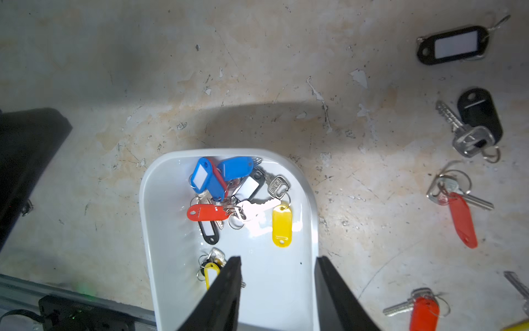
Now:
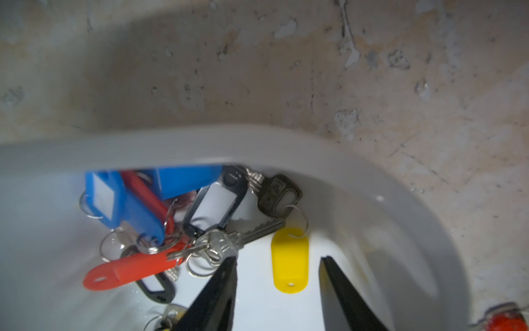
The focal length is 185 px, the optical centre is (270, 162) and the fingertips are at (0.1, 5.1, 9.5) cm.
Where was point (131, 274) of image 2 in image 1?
[205, 215]
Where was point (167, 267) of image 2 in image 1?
[222, 215]
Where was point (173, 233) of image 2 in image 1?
[227, 197]
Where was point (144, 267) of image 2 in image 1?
[211, 213]
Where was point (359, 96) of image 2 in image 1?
[332, 147]
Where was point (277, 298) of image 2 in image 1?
[273, 249]
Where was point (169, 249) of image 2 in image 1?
[225, 205]
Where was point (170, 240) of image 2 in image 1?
[226, 200]
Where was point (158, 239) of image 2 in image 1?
[221, 199]
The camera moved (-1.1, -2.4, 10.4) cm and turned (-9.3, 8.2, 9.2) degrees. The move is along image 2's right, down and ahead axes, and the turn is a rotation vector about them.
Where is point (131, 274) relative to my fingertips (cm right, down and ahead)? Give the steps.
In image 1: (205, 215)
Lens distortion: small
Without the rotation = (205, 215) rotated by (9.3, -8.2, -9.2) degrees = (184, 198)
Shift in y = 198 - 274 = -76 px
Pixels from centre = 198 - 162 = 36 px
Depth = (focal length * move down - pixels from centre * move ahead) / shift = (185 * (-2.4) - 36 * 10.4) / (-76) = (-444 - 374.4) / (-76) = -818.4 / (-76) = 10.8 cm
Right of the camera: about -8.1 cm
Down from the camera: about 6.1 cm
From the fingertips = (right, down, depth) - fingertips = (-8.1, 6.1, 10.8) - (0.1, 5.1, 9.5) = (-8.2, 1.0, 1.3) cm
Is that point where the fingertips would close? no
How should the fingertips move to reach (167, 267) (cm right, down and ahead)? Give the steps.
In image 1: (222, 215)
Lens distortion: small
Without the rotation = (222, 215) rotated by (9.3, -8.2, -9.2) degrees = (202, 194)
Shift in y = 194 - 267 = -73 px
Pixels from centre = 194 - 162 = 32 px
Depth = (focal length * move down - pixels from centre * move ahead) / shift = (185 * (-2.4) - 32 * 10.4) / (-73) = (-444 - 332.8) / (-73) = -776.8 / (-73) = 10.6 cm
Right of the camera: about -5.9 cm
Down from the camera: about 5.6 cm
From the fingertips = (right, down, depth) - fingertips = (-5.9, 5.6, 10.6) - (0.1, 5.1, 9.5) = (-6.0, 0.5, 1.1) cm
Is that point where the fingertips would close? no
